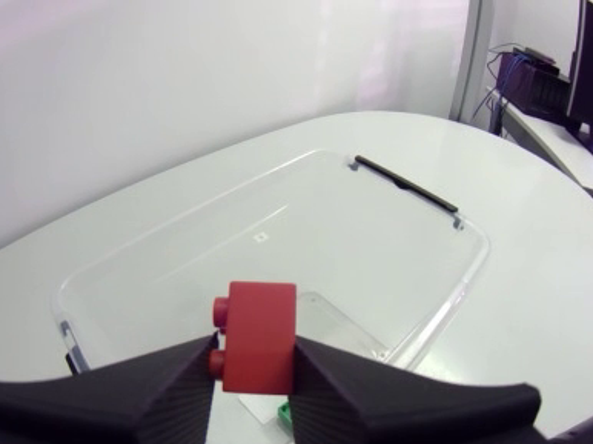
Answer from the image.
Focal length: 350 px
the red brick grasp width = 0.9 in.
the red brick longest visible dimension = 1.3 in.
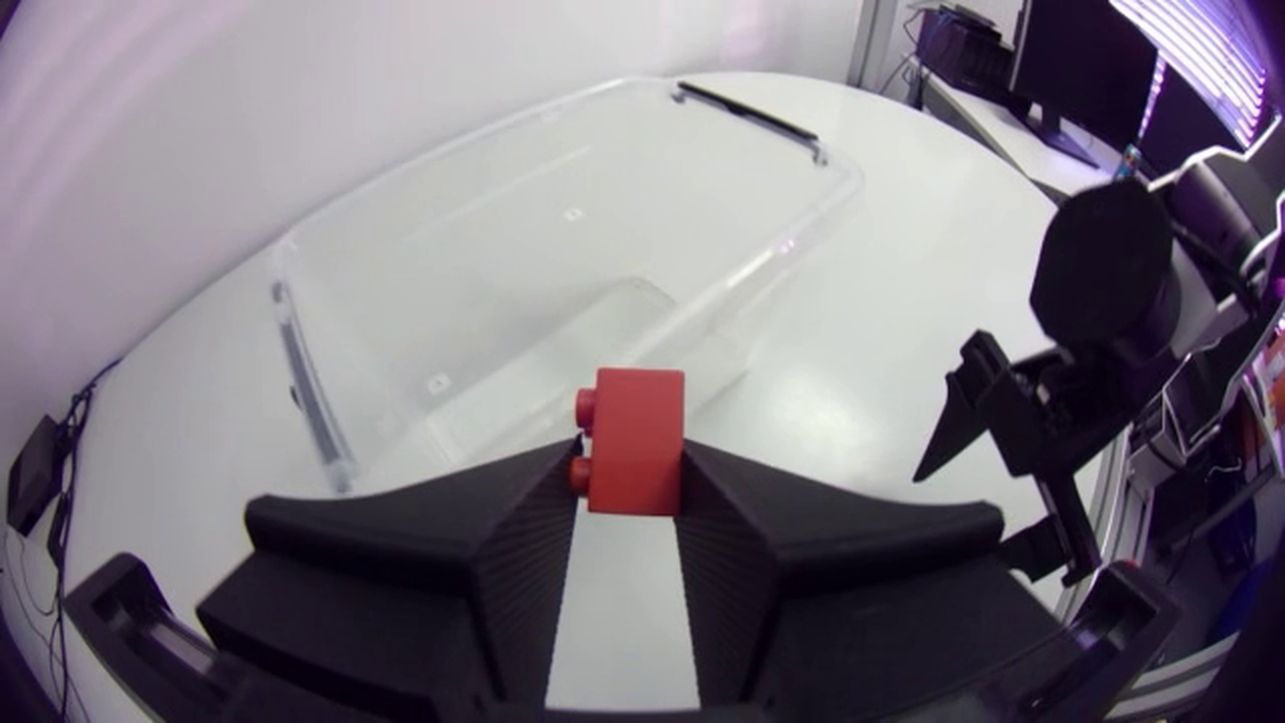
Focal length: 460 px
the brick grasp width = 0.8 in.
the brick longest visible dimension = 1.3 in.
